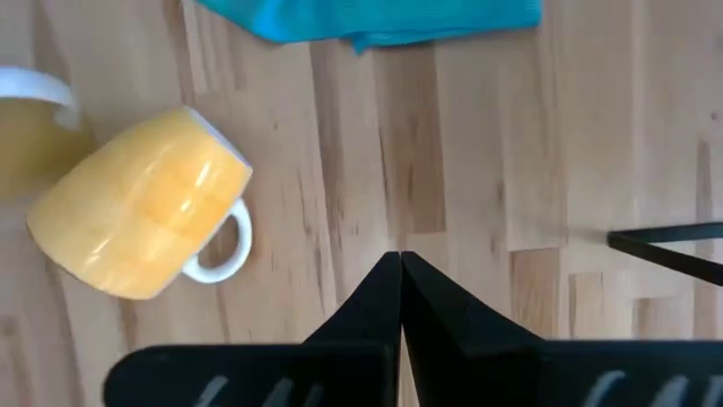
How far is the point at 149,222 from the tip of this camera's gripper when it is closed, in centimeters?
16.0

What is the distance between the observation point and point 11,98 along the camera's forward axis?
0.707 feet

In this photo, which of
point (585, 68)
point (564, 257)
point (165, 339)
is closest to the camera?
point (585, 68)

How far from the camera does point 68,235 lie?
0.192 metres

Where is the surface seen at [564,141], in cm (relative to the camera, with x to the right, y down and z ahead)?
(13.8, -4.4, 25.8)

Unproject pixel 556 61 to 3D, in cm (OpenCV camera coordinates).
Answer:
(12.9, -9.8, 25.1)

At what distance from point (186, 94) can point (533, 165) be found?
10.10 inches

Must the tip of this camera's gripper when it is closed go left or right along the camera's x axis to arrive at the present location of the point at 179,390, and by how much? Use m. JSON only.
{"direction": "left", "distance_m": 0.029}

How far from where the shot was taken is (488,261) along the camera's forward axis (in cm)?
27.4

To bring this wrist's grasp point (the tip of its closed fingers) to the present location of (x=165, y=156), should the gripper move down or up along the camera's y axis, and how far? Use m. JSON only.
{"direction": "up", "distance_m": 0.044}

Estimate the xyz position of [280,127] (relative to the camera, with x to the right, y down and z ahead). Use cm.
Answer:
(-6.4, -5.6, 26.6)

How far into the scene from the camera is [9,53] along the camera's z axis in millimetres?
268

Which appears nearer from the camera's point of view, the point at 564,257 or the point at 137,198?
the point at 137,198

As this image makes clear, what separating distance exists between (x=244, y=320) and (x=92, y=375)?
0.470 ft

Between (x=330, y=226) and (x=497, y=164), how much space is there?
0.130 metres

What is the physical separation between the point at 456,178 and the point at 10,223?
1.143 ft

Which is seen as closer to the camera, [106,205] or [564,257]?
[106,205]

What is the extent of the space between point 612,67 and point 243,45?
258 millimetres

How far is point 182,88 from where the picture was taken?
266 millimetres

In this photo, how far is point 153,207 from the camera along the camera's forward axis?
19.9 centimetres

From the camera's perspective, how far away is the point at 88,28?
263 mm

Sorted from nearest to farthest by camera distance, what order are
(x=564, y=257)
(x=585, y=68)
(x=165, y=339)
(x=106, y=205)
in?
(x=106, y=205) → (x=585, y=68) → (x=564, y=257) → (x=165, y=339)

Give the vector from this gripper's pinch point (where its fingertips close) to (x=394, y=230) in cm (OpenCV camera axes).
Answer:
(0.9, 0.1, 16.4)

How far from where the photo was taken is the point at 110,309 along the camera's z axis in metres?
0.293

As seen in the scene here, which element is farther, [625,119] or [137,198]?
[625,119]

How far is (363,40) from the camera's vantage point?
0.248m

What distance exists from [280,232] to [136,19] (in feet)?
0.606
